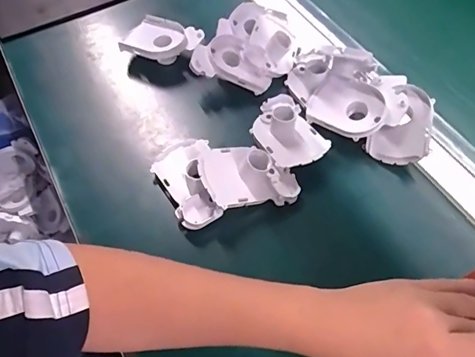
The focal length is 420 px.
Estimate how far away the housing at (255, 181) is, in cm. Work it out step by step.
Edge pixels: (201, 181), (294, 174)
Actual size: about 9.4 cm
Apparent size = sqrt((294 - 201)^2 + (181 - 174)^2) = 93 px
Depth = focal length * actual size / apparent size = 420 * 9.4 / 93 = 42.5 cm
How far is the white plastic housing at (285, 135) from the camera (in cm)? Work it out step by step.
Edge pixels: (263, 102), (315, 161)
Actual size: about 8.6 cm
Apparent size = sqrt((315 - 263)^2 + (161 - 102)^2) = 79 px
Depth = focal length * actual size / apparent size = 420 * 8.6 / 79 = 45.7 cm
